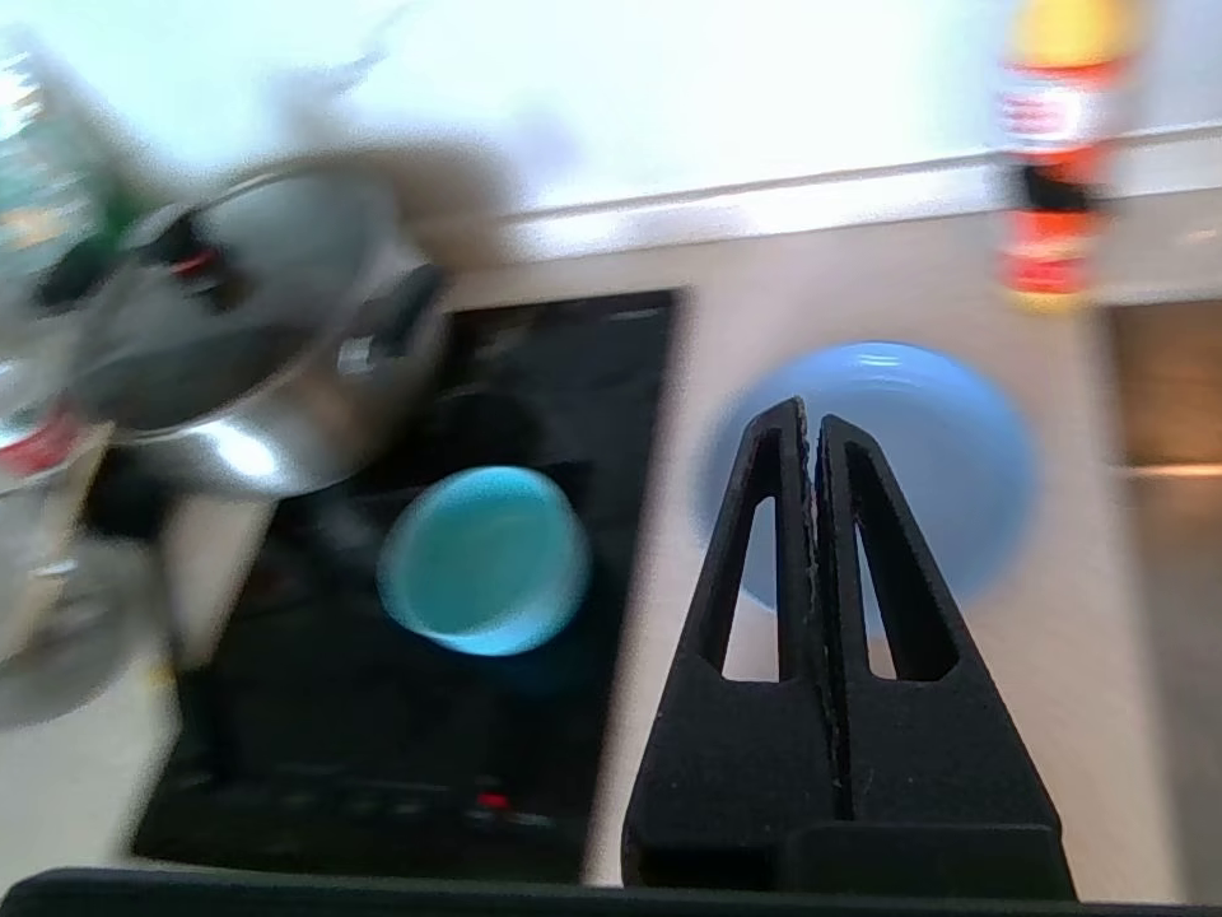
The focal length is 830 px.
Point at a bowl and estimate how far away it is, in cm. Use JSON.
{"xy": [484, 561], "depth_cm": 54.4}
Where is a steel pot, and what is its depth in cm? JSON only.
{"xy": [262, 345], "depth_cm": 57.4}
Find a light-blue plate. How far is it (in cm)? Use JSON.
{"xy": [937, 432], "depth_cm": 52.9}
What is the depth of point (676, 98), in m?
0.600
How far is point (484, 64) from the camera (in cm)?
59.7
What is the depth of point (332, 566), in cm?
59.1
